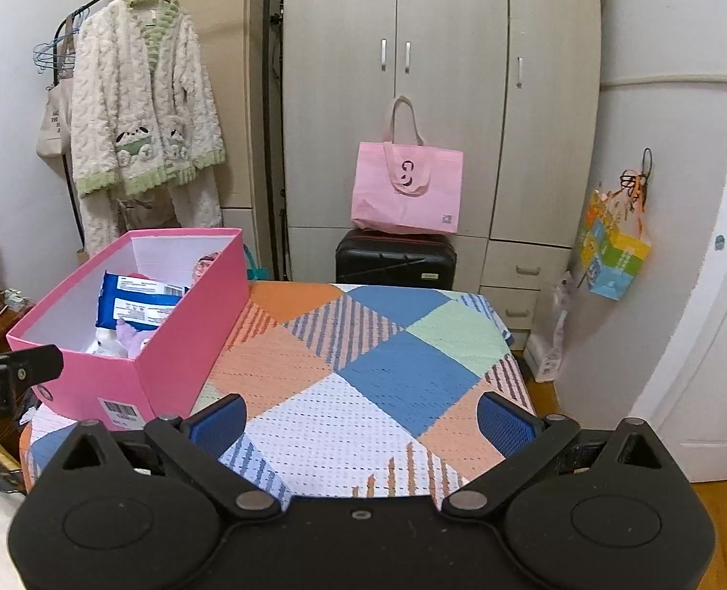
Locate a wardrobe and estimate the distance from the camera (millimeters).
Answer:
(438, 100), 976 millimeters

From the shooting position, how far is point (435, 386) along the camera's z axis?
37.6 centimetres

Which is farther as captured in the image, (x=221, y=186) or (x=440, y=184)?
(x=221, y=186)

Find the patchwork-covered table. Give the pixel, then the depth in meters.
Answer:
(367,366), 0.402 meters

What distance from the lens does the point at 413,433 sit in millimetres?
321

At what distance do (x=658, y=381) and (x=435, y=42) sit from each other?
111.2 centimetres

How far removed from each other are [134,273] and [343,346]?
0.343m

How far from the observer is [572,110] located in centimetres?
92.8

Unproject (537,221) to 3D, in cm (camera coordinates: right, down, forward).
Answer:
(60.5, -26.1, 113.8)

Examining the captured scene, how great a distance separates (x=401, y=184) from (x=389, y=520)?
1.031 meters

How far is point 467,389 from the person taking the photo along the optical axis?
1.221 feet

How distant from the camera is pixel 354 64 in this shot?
0.937m

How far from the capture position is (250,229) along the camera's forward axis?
135.9 centimetres

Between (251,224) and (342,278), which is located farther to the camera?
(251,224)

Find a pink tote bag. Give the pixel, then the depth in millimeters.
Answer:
[408,192], 1012 millimeters

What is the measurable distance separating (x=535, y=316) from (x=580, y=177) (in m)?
0.573

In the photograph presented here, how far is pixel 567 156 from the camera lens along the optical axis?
1011mm

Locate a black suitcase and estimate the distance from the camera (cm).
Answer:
(395,261), 101.2 cm

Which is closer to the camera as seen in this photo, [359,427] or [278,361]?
[359,427]

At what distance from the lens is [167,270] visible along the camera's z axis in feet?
1.646

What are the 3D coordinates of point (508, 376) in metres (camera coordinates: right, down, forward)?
(0.171, 0.094, 0.393)
